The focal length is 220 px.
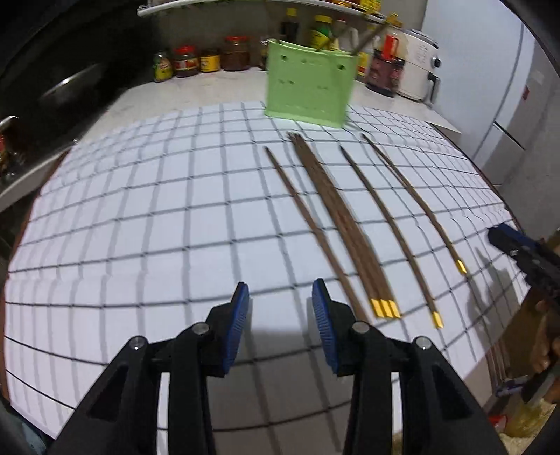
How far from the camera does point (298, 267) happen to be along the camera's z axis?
0.169 m

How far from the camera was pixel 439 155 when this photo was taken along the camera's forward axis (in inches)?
12.90

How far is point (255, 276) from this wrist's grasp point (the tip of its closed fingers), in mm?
36

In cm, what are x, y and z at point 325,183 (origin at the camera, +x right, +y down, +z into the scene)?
(4.9, -5.7, 22.2)

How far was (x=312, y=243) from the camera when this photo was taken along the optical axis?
0.183 metres

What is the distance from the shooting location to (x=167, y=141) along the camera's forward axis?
0.261 m

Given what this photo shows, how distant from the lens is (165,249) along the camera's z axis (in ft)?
0.544

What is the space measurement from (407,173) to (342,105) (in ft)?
0.488

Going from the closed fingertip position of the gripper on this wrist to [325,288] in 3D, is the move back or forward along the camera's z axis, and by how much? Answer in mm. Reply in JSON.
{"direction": "back", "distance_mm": 22}

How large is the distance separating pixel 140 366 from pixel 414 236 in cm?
24.5

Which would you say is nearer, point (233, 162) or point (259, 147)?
point (233, 162)

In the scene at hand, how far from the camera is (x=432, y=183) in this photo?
0.865 feet

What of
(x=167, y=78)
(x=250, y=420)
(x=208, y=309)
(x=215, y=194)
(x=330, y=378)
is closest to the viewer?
(x=250, y=420)

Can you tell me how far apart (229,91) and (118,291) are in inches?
18.60

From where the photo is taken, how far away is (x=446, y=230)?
20.8 cm

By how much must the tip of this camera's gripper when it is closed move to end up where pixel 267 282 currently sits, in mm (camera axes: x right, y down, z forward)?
(-9, 0, 29)

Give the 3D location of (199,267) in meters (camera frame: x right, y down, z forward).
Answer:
(-0.063, 0.025, 0.160)

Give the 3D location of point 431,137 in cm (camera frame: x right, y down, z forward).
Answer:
(37.2, -24.1, 39.0)

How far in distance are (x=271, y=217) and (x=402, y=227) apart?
0.139m

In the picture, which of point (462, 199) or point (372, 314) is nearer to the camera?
point (372, 314)

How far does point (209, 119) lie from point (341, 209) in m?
0.269

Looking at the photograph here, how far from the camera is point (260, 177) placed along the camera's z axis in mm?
227

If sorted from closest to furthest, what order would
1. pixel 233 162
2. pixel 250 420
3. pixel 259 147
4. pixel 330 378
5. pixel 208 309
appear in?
pixel 250 420
pixel 330 378
pixel 208 309
pixel 233 162
pixel 259 147

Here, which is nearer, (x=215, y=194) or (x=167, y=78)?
(x=215, y=194)

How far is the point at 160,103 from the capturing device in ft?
1.239

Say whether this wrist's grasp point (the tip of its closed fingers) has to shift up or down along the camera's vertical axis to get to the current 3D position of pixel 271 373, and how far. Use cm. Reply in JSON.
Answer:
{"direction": "down", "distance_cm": 5.6}

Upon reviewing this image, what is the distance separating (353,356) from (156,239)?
176mm
